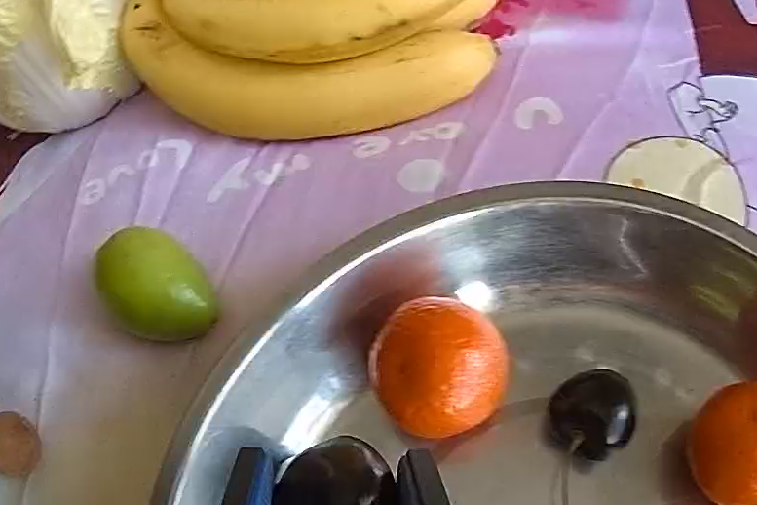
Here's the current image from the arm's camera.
Suppose a fan blew on the green mango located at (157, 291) from the side that faces the centre of the picture. Which way would it get pushed, right or left? -> left
With only the camera's flash lighting them and equally reflective surfaces, which should I tell someone will look dimmer, the green mango or the dark cherry located at (335, 488)? -> the green mango
Suppose a toy car drives from the green mango straight to the photo's left side. Does it have to cross the middle of the photo? -> no
Suppose a depth sensor's output is colored so far things are bright and near things are dark. Which of the green mango or the dark cherry located at (335, 488) shows up brighter? -> the green mango
